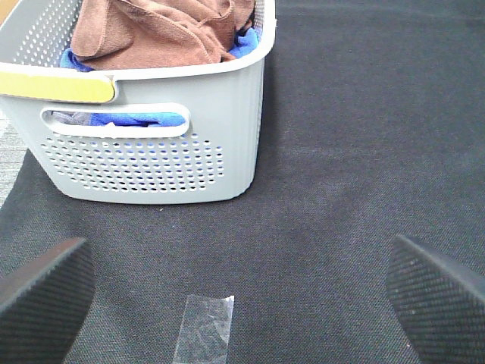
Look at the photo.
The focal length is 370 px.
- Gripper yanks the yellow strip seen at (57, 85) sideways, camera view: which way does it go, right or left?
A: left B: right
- B
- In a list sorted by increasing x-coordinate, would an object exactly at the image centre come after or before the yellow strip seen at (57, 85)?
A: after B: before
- A
